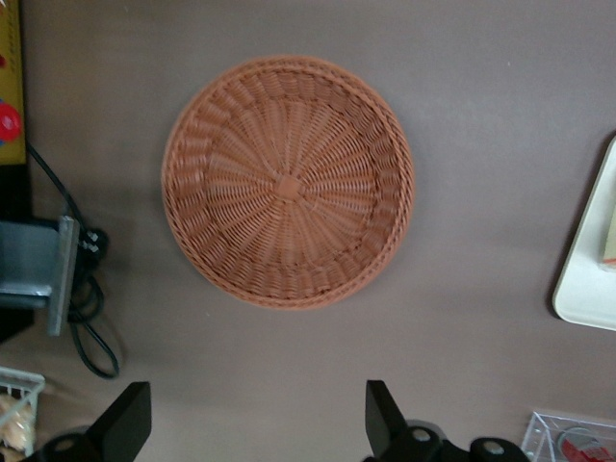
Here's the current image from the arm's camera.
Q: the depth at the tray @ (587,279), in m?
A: Approx. 0.494 m.
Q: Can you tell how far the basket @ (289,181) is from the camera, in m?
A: Approx. 0.471 m.
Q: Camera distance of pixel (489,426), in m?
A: Approx. 0.553 m.
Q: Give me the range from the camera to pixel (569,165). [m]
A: Approx. 0.470 m.
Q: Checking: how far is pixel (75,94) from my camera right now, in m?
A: Approx. 0.470 m.
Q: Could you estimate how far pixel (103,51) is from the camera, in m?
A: Approx. 0.458 m.
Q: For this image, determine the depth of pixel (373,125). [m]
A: Approx. 0.428 m.
